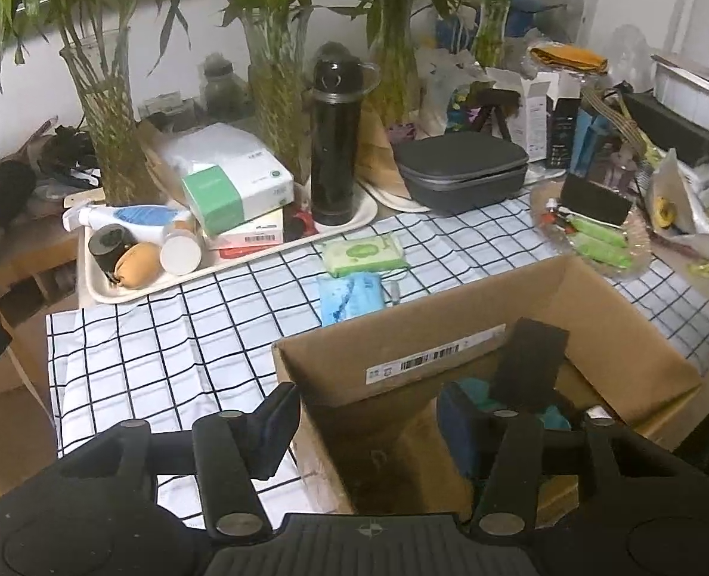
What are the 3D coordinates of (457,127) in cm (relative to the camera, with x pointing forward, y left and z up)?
(81.2, -20.0, 31.7)

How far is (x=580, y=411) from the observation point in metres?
0.358

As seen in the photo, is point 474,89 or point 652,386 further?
point 474,89

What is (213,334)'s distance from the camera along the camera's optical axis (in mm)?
487

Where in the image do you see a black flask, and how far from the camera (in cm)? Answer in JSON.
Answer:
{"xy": [335, 157], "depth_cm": 57.7}

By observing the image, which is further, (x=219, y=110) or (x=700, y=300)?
(x=219, y=110)

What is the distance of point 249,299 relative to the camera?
53.0 cm

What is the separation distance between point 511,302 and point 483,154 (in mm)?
399

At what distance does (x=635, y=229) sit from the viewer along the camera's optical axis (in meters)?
0.644

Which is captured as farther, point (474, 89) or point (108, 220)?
point (474, 89)

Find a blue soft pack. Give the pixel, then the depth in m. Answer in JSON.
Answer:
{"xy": [350, 297], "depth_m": 0.521}

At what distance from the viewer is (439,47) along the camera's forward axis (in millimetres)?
1172

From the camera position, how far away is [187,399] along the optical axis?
1.385 ft

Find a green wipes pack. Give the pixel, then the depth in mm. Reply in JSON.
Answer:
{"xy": [365, 255], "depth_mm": 569}

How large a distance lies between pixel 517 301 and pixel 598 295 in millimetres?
71

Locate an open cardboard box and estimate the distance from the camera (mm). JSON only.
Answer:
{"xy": [600, 300], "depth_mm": 326}

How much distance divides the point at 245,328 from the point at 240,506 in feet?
1.461

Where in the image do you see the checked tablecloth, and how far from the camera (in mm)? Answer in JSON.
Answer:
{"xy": [165, 347], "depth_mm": 468}

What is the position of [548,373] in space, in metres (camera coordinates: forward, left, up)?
(0.288, -0.137, -0.061)

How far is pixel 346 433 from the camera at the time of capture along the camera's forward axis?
369mm

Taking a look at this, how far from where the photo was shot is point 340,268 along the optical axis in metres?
0.555

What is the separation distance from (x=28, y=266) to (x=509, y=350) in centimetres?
90.0

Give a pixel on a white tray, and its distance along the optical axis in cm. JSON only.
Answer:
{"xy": [99, 294], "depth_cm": 50.6}
